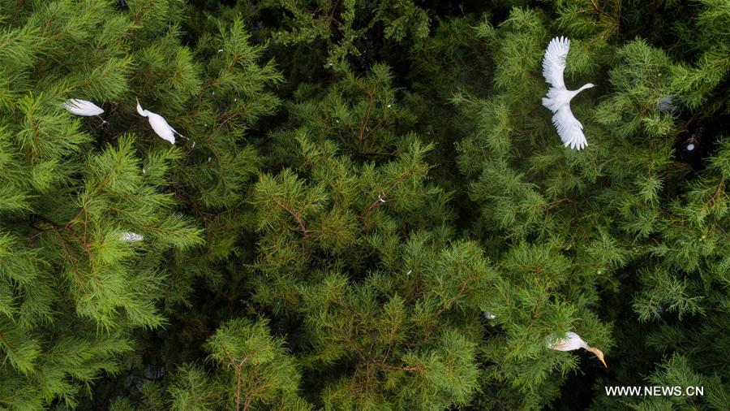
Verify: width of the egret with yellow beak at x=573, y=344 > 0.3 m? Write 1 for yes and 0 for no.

0

